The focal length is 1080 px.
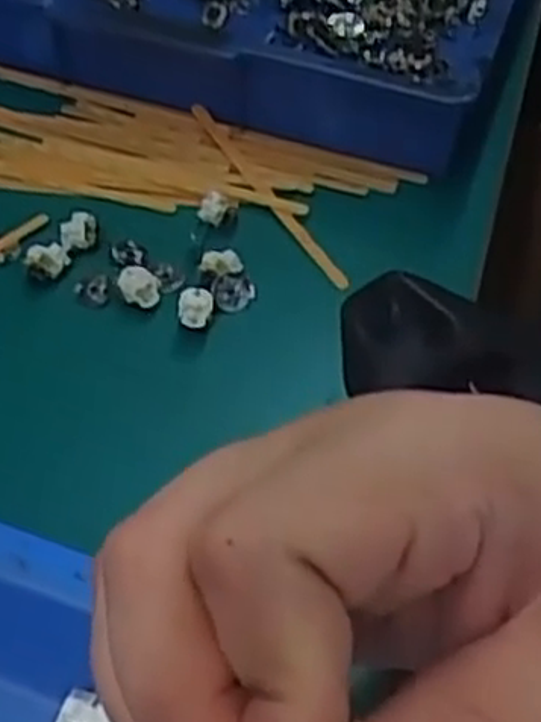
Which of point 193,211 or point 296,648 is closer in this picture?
point 296,648

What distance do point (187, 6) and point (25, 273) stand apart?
0.206m

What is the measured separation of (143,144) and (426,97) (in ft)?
0.419

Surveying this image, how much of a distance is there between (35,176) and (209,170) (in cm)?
7.4

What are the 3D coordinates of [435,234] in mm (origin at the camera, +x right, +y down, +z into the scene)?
(69, -53, 452)

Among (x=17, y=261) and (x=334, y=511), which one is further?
(x=17, y=261)

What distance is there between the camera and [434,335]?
0.765 feet

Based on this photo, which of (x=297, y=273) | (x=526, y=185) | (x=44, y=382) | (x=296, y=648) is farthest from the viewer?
(x=526, y=185)

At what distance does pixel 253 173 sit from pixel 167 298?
8.4 centimetres

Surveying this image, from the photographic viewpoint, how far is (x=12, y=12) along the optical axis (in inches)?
18.94

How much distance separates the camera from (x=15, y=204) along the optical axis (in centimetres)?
44.7

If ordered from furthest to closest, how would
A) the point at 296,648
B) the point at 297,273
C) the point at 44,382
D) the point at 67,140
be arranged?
the point at 67,140 → the point at 297,273 → the point at 44,382 → the point at 296,648

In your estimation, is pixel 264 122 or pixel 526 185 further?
pixel 526 185

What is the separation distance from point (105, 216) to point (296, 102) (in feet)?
0.315

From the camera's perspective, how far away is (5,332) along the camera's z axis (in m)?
0.399

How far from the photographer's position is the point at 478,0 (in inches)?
22.16

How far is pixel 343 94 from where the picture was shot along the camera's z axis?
0.450 metres

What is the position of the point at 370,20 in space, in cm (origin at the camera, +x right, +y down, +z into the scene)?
(5.0, -17.0, 54.4)

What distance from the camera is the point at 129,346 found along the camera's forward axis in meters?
0.400

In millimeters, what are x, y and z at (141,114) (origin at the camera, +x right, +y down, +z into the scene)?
(-59, -113, 493)

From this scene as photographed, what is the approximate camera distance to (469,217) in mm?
465

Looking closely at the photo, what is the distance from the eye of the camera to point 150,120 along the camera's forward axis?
0.490 metres

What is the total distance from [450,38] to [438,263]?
15.1 cm
